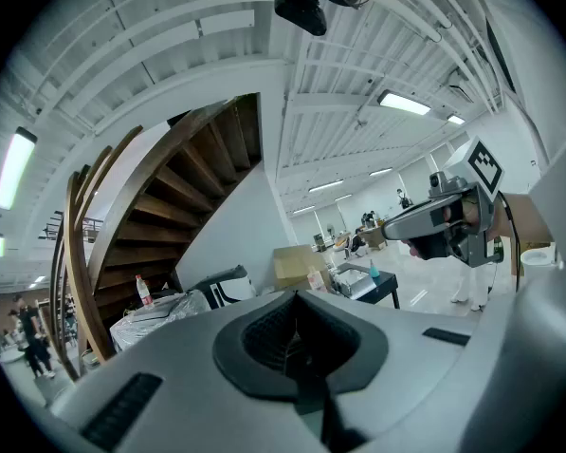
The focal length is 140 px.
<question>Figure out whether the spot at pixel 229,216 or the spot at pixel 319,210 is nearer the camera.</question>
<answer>The spot at pixel 229,216.</answer>
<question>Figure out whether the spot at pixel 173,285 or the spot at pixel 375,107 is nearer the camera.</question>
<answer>The spot at pixel 375,107.</answer>
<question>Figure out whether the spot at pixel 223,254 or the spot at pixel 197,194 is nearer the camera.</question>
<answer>The spot at pixel 197,194.</answer>
